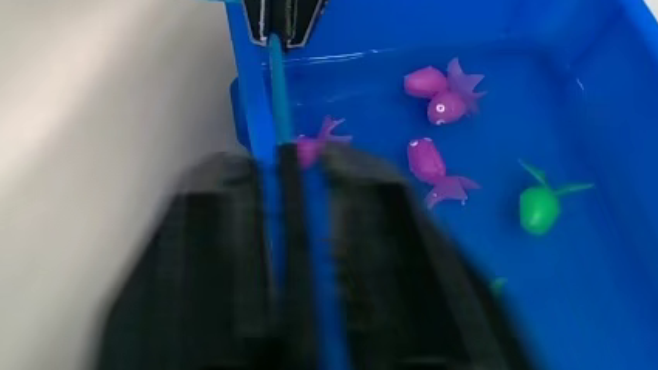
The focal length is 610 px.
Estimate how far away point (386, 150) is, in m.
0.29
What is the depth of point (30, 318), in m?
0.27
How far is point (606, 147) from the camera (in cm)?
28.3
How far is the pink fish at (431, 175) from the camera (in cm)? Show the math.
True size ~ 2.9 cm
Edges: (408, 153), (454, 198)
Size in the image = sqrt((454 - 408)**2 + (198 - 153)**2) = 64 px
Distance from the camera = focal length * true size / size in the image = 610 * 2.9 / 64 = 27.6 cm
